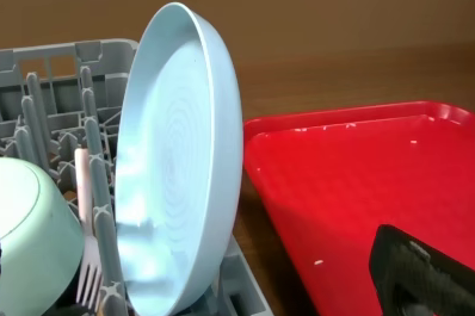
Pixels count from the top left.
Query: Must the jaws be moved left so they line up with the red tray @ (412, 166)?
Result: No.
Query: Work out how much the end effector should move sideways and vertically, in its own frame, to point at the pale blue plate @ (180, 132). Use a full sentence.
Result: In the end effector's frame, pointing the fingers straight at the pale blue plate @ (180, 132) calls for a shift of 3mm left and 61mm down.
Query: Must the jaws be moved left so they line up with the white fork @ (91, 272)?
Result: Yes.
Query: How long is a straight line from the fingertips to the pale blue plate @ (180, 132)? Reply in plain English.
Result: Straight-line range from the fingertips to the pale blue plate @ (180, 132): 174mm.
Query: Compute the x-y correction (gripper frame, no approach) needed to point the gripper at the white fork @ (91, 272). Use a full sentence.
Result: In the gripper's frame, pointing the fingers straight at the white fork @ (91, 272) calls for a shift of 57mm left and 121mm down.
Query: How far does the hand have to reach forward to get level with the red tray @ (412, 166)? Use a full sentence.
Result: For the fingertips to be even with the red tray @ (412, 166), the arm must advance 259mm.
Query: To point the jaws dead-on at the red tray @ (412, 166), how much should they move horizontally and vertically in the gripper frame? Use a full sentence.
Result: Aligning the claw with the red tray @ (412, 166) in the tool frame takes 234mm right and 156mm down.
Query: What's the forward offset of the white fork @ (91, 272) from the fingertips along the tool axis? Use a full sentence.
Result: To be level with the white fork @ (91, 272), the gripper must still advance 96mm.
